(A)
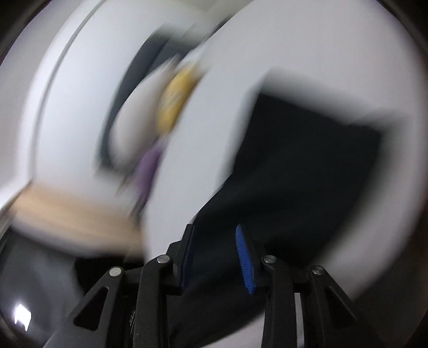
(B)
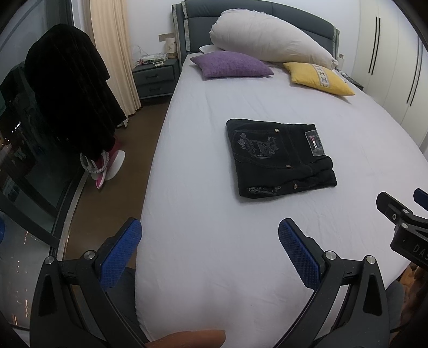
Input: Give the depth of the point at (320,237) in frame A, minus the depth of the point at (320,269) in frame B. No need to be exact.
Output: 6 cm
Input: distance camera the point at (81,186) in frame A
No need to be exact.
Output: 170 cm
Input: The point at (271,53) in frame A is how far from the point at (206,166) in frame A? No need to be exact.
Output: 33 cm
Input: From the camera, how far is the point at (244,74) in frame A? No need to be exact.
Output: 36 cm
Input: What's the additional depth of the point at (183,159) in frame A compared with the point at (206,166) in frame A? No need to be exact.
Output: 17 cm
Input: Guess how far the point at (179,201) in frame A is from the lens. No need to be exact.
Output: 52 cm
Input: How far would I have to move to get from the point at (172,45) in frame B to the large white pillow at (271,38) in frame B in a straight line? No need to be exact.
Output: 126 cm
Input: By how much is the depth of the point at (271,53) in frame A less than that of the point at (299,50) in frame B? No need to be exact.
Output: 52 cm
